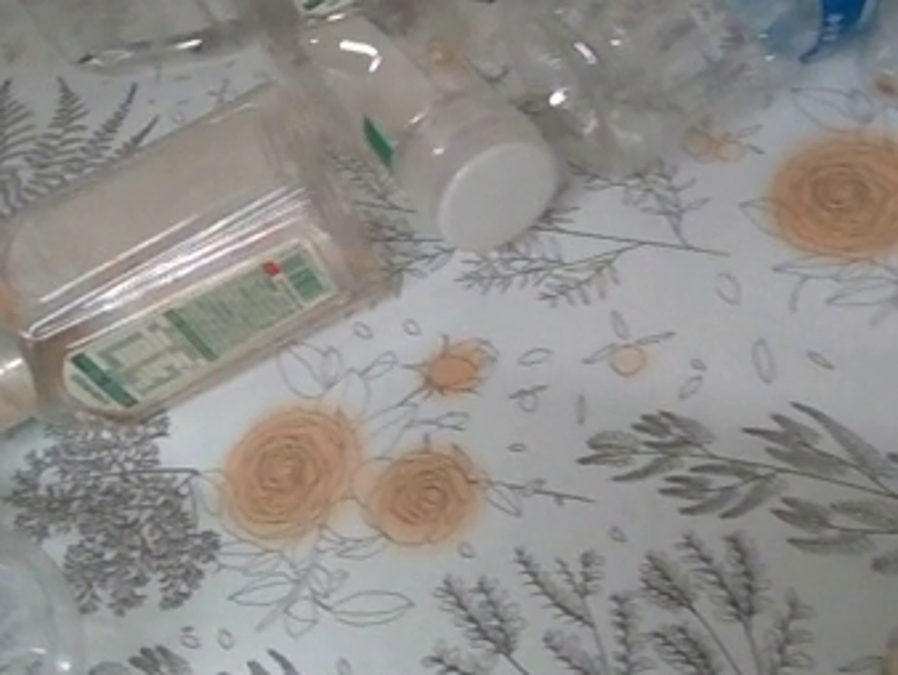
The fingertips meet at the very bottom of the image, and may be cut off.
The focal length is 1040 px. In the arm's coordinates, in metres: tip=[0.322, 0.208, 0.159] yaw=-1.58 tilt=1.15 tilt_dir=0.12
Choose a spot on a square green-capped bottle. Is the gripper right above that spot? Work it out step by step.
Square green-capped bottle: pixel (152, 288)
Where the gripper would land: below the image
Error right in the image ≈ -0.112 m
Error up in the image ≈ 0.142 m
Image right, in the arm's axes = (cos(yaw), sin(yaw)) = (cos(-1.58), sin(-1.58)) = (-0.009, -1.000)
Image up, in the arm's axes = (-sin(yaw), cos(yaw)) = (1.000, -0.009)
Move = error right · image right + error up · image up = -0.112 · (-0.009, -1.000) + 0.142 · (1.000, -0.009) = (0.143, 0.111) m
New position = tip + move = (0.322, 0.208) + (0.143, 0.111) = (0.465, 0.319) m
Length of the move = √(0.143² + 0.111²) = 0.181 m
Lined up (within 0.02 m)? 0.181 ≥ 0.02, so no
